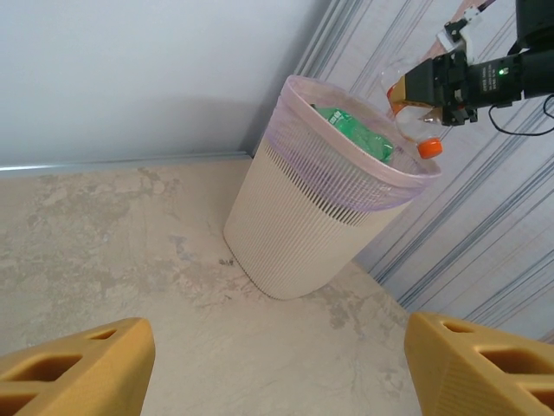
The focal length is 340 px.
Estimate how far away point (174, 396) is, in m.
0.387
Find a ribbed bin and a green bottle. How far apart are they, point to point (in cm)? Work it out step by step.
Ribbed bin: pixel (316, 198), depth ≈ 46.0 cm
Green bottle: pixel (376, 145), depth ≈ 47.4 cm
Offset in the image plane ≈ 11.5 cm
Depth offset = 47.4 - 46.0 = 1.4 cm
Straight-line distance = sqrt(offset in the image plane^2 + depth offset^2) = sqrt(11.5^2 + 1.4^2) = 11.6 cm
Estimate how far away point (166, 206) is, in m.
0.626
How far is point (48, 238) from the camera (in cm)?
46.2
